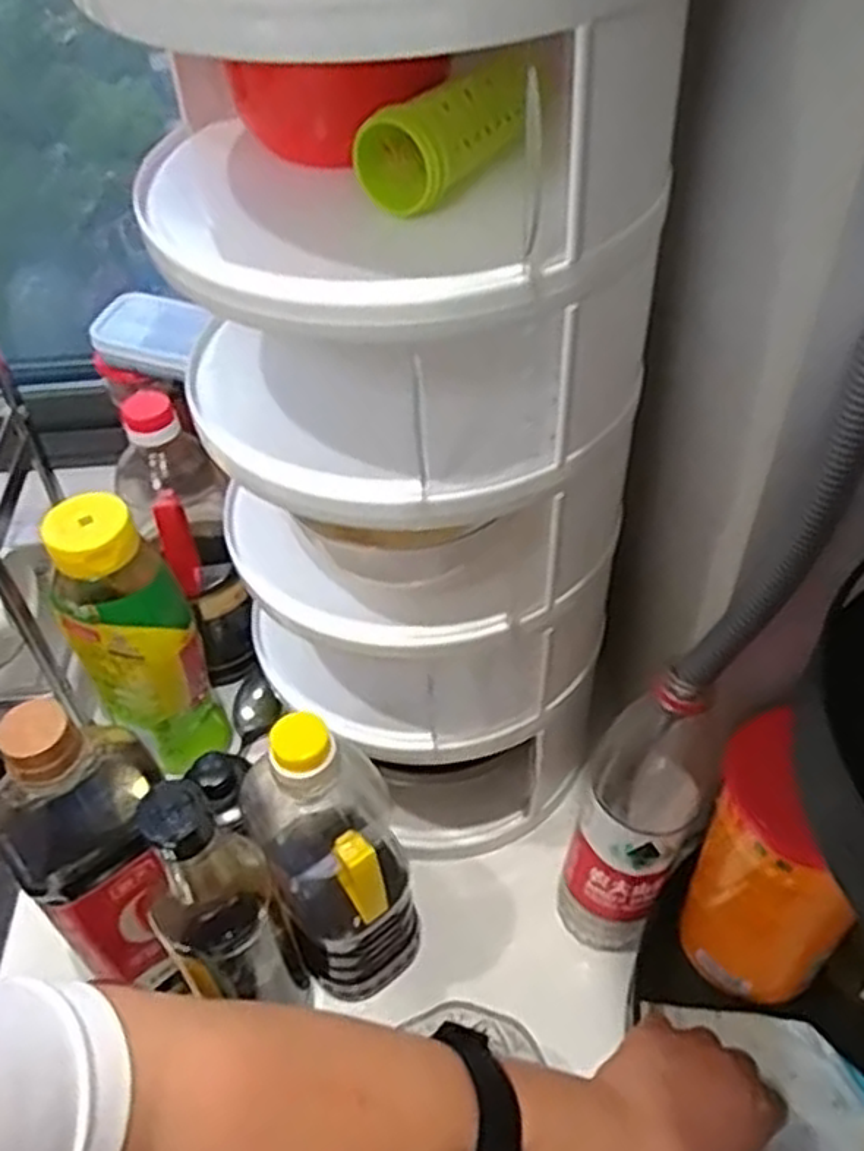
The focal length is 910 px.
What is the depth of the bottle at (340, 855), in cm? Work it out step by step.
Edges: (278, 720), (391, 983)
True size ≈ 16.6 cm
Size in pixels = √((391 - 278)² + (983 - 720)²) = 286 px
Depth = focal length × true size / size in pixels = 910 × 16.6 / 286 = 52.8 cm
